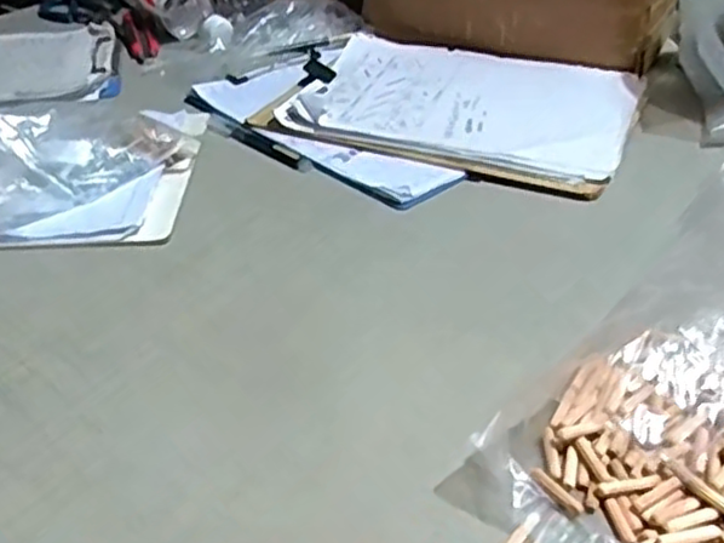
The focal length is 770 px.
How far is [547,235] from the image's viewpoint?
0.564 metres

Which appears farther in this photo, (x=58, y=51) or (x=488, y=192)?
(x=58, y=51)

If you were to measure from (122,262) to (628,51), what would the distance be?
0.549m

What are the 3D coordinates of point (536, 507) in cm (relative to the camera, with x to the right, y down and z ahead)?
(8.3, 11.1, 36.4)

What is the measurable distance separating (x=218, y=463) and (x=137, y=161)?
32.3 centimetres

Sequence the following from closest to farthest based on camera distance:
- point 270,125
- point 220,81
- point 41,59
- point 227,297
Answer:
point 227,297 → point 270,125 → point 220,81 → point 41,59

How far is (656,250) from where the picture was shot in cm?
54.2

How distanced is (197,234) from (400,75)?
0.325m

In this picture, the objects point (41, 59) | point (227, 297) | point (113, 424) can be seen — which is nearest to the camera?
point (113, 424)

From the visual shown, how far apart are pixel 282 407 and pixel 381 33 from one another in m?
0.564

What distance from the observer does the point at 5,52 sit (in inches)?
35.84

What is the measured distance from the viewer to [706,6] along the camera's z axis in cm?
68.0

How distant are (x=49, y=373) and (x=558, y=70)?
22.76 inches

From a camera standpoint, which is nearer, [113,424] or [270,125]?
[113,424]

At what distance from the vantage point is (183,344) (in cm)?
47.5

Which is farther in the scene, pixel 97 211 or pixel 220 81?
pixel 220 81

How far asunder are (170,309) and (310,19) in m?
0.518

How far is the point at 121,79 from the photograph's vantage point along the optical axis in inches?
33.01

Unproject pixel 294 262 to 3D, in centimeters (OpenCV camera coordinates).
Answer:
(-4.7, -0.6, 53.6)

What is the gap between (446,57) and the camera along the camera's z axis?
2.716 feet

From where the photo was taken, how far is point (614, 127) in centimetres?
68.5

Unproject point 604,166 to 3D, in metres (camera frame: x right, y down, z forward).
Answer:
(0.199, -0.086, 0.633)

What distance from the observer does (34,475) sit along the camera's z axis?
39.8 centimetres
